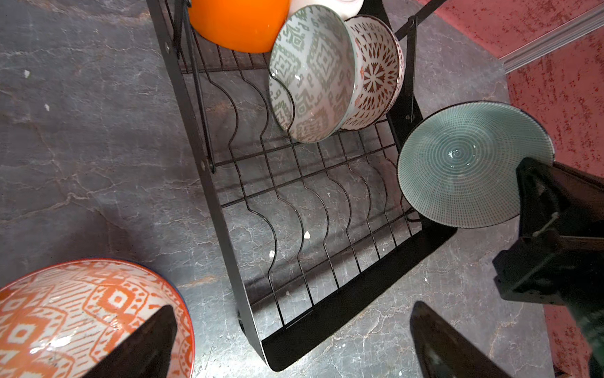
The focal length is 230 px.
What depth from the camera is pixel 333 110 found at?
10.57 inches

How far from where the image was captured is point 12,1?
0.18 m

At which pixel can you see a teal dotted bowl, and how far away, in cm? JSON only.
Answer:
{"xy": [469, 162], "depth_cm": 24.0}

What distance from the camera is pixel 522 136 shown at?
19.9 centimetres

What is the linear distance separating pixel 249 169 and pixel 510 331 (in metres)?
0.56

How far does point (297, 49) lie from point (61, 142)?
0.776ft

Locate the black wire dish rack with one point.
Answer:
(323,293)

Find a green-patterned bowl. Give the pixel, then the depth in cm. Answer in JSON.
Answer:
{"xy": [312, 75], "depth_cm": 27.8}

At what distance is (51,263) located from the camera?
17.4 centimetres

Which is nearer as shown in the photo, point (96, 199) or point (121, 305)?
point (121, 305)

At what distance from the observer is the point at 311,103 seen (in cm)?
28.5

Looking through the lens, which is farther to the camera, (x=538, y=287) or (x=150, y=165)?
(x=150, y=165)

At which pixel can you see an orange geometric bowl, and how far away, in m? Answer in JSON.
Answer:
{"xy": [51, 322], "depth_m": 0.149}

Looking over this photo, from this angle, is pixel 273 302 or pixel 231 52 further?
pixel 231 52

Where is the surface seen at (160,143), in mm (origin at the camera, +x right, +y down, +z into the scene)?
(-138, -41, 223)

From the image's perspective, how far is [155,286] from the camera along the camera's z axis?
15.3 cm

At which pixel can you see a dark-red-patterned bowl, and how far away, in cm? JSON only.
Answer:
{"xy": [378, 71], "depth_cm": 25.9}

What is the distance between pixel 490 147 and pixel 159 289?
29.2 cm

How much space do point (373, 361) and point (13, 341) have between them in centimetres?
33.1

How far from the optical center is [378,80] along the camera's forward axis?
259mm

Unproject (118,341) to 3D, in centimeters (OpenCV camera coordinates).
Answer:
(-13.3, 10.3, 16.8)

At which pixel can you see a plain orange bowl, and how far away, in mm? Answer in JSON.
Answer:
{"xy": [236, 9], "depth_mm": 209}

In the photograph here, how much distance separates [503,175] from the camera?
8.78 inches
